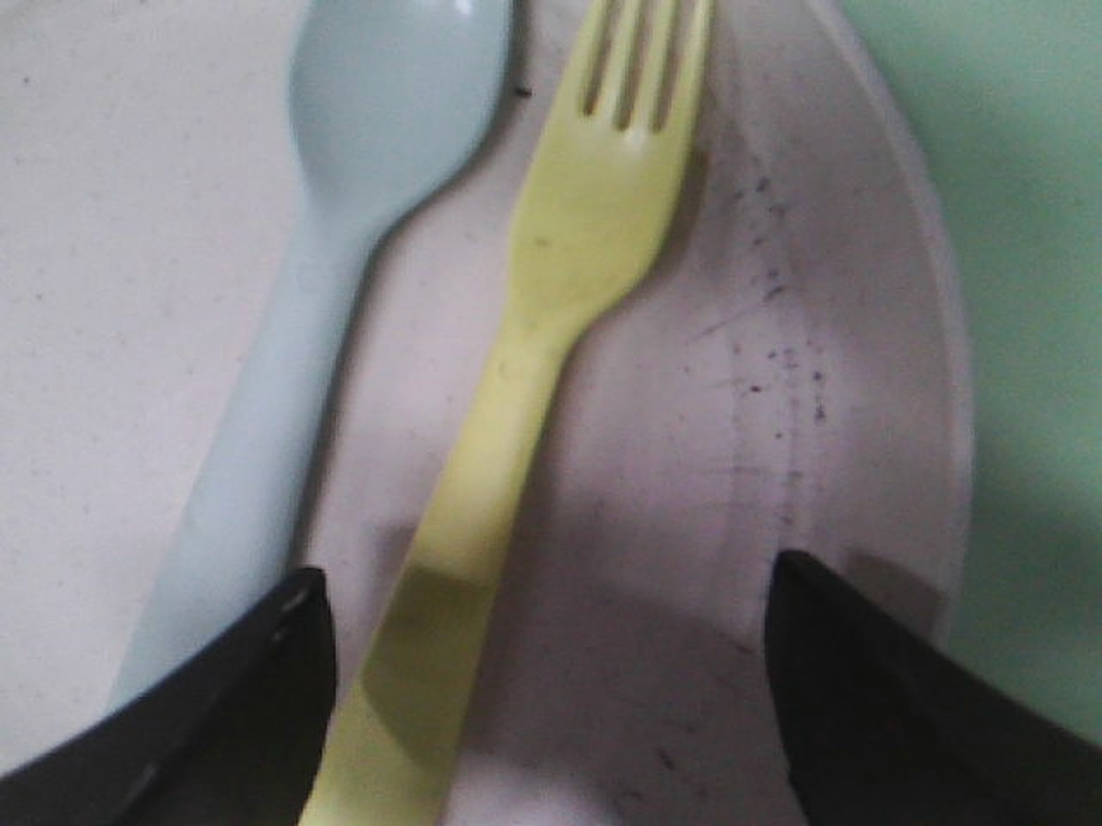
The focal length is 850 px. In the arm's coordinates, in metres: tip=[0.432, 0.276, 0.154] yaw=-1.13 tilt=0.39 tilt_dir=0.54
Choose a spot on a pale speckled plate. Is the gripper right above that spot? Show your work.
Pale speckled plate: at (770, 400)
Spot straight below the gripper: (571, 592)
Error right in the image ≈ 0.033 m
Error up in the image ≈ 0.030 m
Image right, in the arm's axes = (cos(yaw), sin(yaw)) = (cos(-1.13), sin(-1.13)) = (0.427, -0.904)
Image up, in the arm's axes = (-sin(yaw), cos(yaw)) = (0.904, 0.427)
Move = error right × image right + error up × image up = 0.033 × (0.427, -0.904) + 0.030 × (0.904, 0.427) = (0.041, -0.017) m
Target = tip + move = (0.432, 0.276) + (0.041, -0.017) = (0.473, 0.259) m
Length of the move = √(0.041² + (-0.017)²) = 0.044 m
Lined up (within 0.02 m)? 0.044 ≥ 0.02, so no
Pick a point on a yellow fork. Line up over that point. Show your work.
Yellow fork: at (603, 188)
Spot straight below the gripper: (571, 592)
Error right in the image ≈ 0.006 m
Error up in the image ≈ 0.062 m
Image right, in the arm's axes = (cos(yaw), sin(yaw)) = (cos(-1.13), sin(-1.13)) = (0.427, -0.904)
Image up, in the arm's axes = (-sin(yaw), cos(yaw)) = (0.904, 0.427)
Move = error right × image right + error up × image up = 0.006 × (0.427, -0.904) + 0.062 × (0.904, 0.427) = (0.059, 0.021) m
Target = tip + move = (0.432, 0.276) + (0.059, 0.021) = (0.491, 0.297) m
Length of the move = √(0.059² + 0.021²) = 0.063 m
Lined up to begin with (within 0.02 m)? 0.063 ≥ 0.02, so no
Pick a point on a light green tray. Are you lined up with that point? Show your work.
Light green tray: at (996, 78)
Spot straight below the gripper: (571, 592)
Error right in the image ≈ 0.072 m
Error up in the image ≈ 0.083 m
Image right, in the arm's axes = (cos(yaw), sin(yaw)) = (cos(-1.13), sin(-1.13)) = (0.427, -0.904)
Image up, in the arm's axes = (-sin(yaw), cos(yaw)) = (0.904, 0.427)
Move = error right × image right + error up × image up = 0.072 × (0.427, -0.904) + 0.083 × (0.904, 0.427) = (0.106, -0.030) m
Target = tip + move = (0.432, 0.276) + (0.106, -0.030) = (0.538, 0.246) m
Length of the move = √(0.106² + (-0.030)²) = 0.110 m
Lined up (within 0.02 m)? 0.110 ≥ 0.02, so no
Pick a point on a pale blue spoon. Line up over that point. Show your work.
Pale blue spoon: at (396, 78)
Spot straight below the gripper: (571, 592)
Error right in the image ≈ -0.024 m
Error up in the image ≈ 0.080 m
Image right, in the arm's axes = (cos(yaw), sin(yaw)) = (cos(-1.13), sin(-1.13)) = (0.427, -0.904)
Image up, in the arm's axes = (-sin(yaw), cos(yaw)) = (0.904, 0.427)
Move = error right × image right + error up × image up = -0.024 × (0.427, -0.904) + 0.080 × (0.904, 0.427) = (0.062, 0.056) m
Target = tip + move = (0.432, 0.276) + (0.062, 0.056) = (0.494, 0.332) m
Length of the move = √(0.062² + 0.056²) = 0.084 m
Lined up to begin with (within 0.02 m)? 0.084 ≥ 0.02, so no
